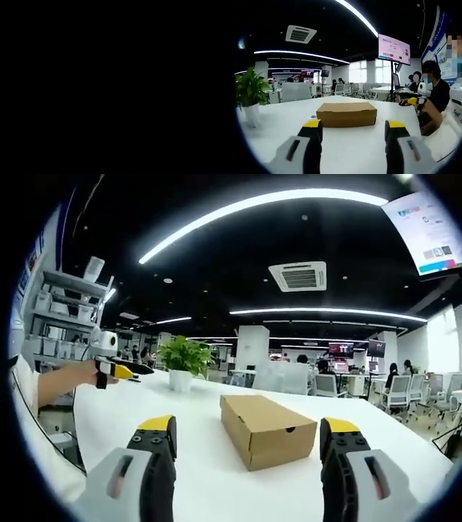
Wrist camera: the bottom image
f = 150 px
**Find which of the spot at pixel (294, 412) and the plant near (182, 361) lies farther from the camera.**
the plant near (182, 361)

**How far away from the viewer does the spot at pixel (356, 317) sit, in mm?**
around 3849 mm

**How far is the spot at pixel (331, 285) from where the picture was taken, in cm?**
around 258.6 cm

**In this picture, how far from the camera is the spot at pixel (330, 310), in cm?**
around 354.1 cm

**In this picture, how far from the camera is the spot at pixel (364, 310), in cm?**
around 313.0 cm

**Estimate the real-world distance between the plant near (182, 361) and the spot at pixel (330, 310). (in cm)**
around 402.6 cm

